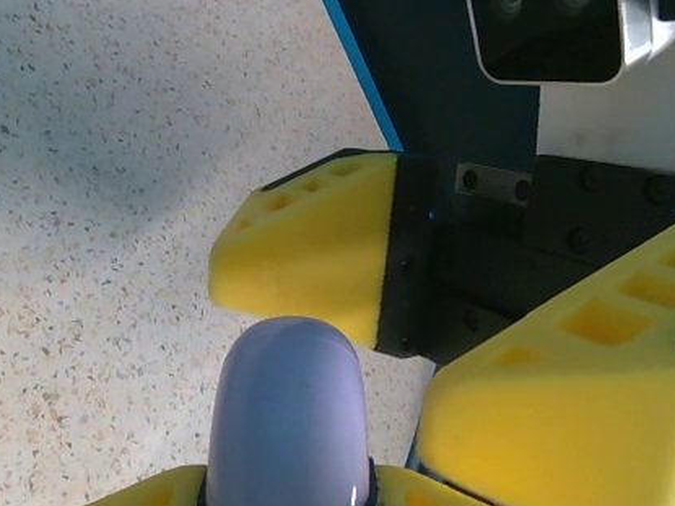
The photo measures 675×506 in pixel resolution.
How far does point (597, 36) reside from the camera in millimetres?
142

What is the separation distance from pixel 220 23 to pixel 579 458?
0.36 meters

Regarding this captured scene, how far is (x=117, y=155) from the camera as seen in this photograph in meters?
0.27

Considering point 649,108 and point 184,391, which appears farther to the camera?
point 184,391

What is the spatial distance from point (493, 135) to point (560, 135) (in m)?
0.48

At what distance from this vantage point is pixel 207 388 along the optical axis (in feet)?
0.92

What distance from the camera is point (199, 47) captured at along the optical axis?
0.36 metres

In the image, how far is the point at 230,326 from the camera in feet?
1.00

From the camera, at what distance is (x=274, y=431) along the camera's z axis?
7.1cm

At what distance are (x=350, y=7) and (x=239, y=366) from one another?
59.5 cm

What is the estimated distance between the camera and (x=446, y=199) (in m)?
0.20

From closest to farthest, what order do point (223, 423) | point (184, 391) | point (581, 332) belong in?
point (223, 423)
point (581, 332)
point (184, 391)

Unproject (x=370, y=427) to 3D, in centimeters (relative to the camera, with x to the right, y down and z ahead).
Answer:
(2.0, 10.9, 39.8)

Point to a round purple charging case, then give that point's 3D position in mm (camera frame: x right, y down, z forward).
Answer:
(290, 404), at (-6, 18, 73)

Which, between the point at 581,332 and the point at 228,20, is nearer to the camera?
the point at 581,332

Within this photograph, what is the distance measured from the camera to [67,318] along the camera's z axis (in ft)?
0.73

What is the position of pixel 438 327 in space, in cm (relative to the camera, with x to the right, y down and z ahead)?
(3.0, 2.3, 19.6)

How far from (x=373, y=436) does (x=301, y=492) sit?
340 mm
